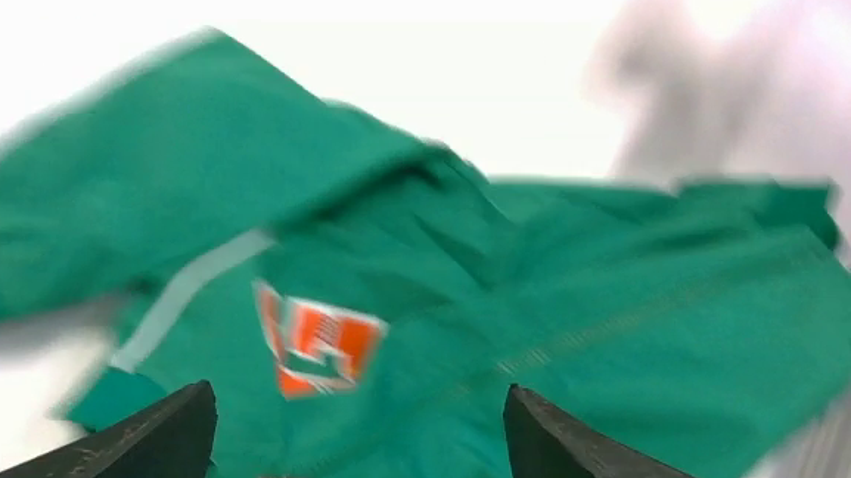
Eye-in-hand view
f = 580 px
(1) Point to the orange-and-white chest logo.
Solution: column 317, row 340
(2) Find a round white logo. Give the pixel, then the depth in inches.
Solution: There isn't a round white logo in this view.
